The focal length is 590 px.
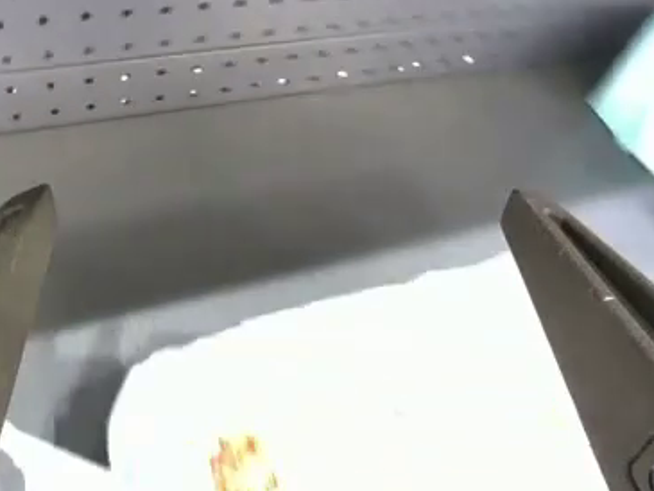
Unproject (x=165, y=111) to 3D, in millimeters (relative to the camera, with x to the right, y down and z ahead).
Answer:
(-121, -101, 433)

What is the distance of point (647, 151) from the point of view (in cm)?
49.5

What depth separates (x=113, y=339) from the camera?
32.1cm

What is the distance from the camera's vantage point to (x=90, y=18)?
356 millimetres

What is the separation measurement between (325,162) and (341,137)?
0.032 m

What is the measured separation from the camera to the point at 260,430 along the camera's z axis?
21.0cm

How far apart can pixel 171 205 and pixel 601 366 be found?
1.051 feet

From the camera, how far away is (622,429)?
10.1 cm

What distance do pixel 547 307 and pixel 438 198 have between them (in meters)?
0.321

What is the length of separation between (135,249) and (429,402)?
210mm

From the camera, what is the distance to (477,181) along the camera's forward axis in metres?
0.455

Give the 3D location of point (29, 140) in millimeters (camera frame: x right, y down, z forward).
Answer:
(-208, -73, 389)

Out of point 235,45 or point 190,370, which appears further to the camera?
point 235,45

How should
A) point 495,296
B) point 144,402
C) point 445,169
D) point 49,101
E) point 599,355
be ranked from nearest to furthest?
point 599,355 → point 144,402 → point 495,296 → point 49,101 → point 445,169

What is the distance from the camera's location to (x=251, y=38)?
0.421 meters

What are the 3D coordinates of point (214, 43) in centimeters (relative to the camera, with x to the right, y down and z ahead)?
(-8.0, -14.4, 41.2)

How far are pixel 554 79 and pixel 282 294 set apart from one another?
357 millimetres

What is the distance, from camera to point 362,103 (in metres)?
0.491

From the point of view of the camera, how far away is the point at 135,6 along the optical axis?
1.195 feet

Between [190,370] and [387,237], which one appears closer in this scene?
[190,370]

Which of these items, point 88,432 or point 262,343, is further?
point 88,432

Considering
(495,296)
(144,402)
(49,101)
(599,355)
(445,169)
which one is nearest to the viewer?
(599,355)

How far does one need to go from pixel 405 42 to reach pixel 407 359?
12.80 inches
